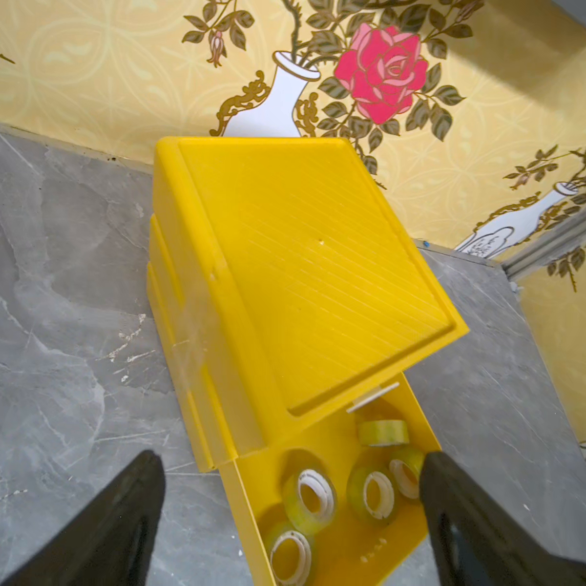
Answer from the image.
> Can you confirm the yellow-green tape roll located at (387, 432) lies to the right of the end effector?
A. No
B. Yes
B
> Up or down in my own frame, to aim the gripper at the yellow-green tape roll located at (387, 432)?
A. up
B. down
B
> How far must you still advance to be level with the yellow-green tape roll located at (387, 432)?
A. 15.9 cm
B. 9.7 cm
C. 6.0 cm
A
